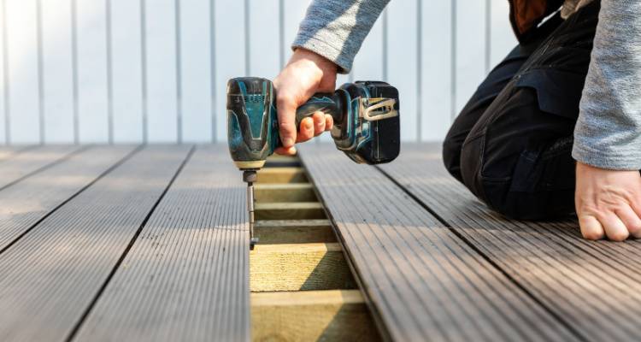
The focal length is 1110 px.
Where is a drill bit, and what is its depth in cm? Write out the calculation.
Location: (250, 203)
Opposite edges: (249, 170), (252, 249)
Size in the image = √((252 - 249)² + (249 - 170)²) = 79 px
True size ≈ 10.5 cm
Depth = focal length × true size / size in the image = 1110 × 10.5 / 79 = 147.5 cm
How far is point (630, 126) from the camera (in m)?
1.375
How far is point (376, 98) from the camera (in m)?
1.613
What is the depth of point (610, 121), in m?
1.378
